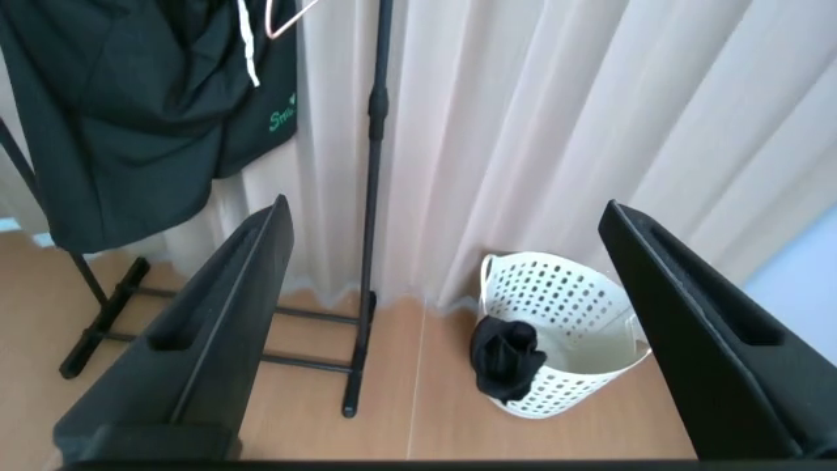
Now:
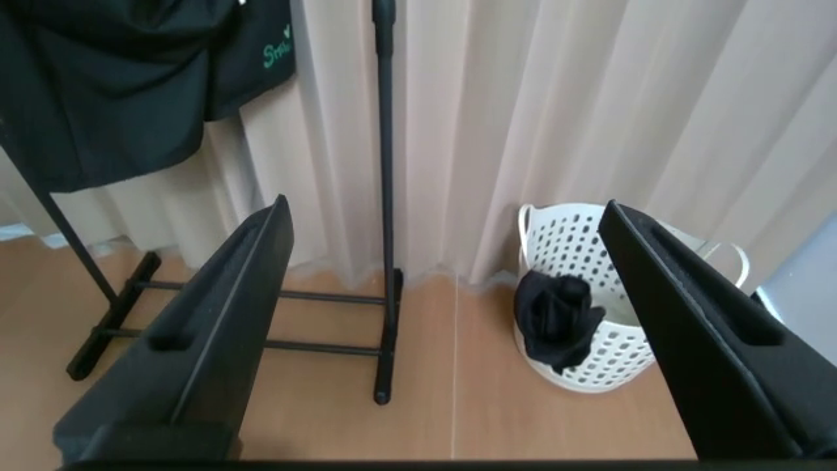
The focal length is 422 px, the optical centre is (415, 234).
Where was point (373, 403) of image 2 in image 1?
[341, 416]
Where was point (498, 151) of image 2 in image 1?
[469, 206]
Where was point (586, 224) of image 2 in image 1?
[542, 269]
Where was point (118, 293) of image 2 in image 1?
[109, 297]
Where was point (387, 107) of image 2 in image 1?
[373, 183]
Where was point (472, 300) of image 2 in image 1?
[438, 321]
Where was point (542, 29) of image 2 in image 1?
[512, 118]
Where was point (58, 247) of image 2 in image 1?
[46, 246]
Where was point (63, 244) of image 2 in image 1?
[51, 243]
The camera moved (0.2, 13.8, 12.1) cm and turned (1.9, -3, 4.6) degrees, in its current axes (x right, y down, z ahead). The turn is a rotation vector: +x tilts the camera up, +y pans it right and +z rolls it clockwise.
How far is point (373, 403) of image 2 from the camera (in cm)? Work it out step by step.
In image 1: (341, 416)
Lens distortion: small
With the camera's turn undone = (341, 416) rotated by (-1.9, 3, -4.6) degrees = (378, 436)
Parallax in y = 436 - 403 = 33 px
Pixels from centre = 436 - 234 = 202 px
Depth = (focal length * move down - pixels from centre * move ahead) / parallax = (422 * 13.8 - 202 * 12.1) / 33 = (5823.6 - 2444.2) / 33 = 3379.4 / 33 = 102.4 cm
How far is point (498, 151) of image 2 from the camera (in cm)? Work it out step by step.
In image 1: (469, 206)
Lens distortion: small
With the camera's turn undone = (469, 206) rotated by (-1.9, 3, -4.6) degrees = (490, 215)
Parallax in y = 215 - 151 = 64 px
Pixels from centre = 215 - 234 = -19 px
Depth = (focal length * move down - pixels from centre * move ahead) / parallax = (422 * 13.8 - (-19) * 12.1) / 64 = (5823.6 - (-229.9)) / 64 = 6053.5 / 64 = 94.6 cm
